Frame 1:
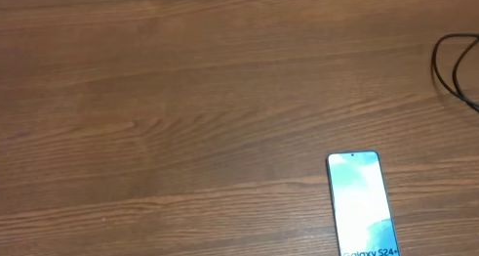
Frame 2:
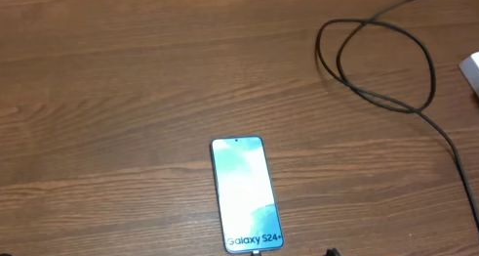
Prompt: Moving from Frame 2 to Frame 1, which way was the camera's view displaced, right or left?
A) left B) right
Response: A

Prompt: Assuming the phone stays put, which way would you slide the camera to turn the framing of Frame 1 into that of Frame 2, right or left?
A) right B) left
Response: A

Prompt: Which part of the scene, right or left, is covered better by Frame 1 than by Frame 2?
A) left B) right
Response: A

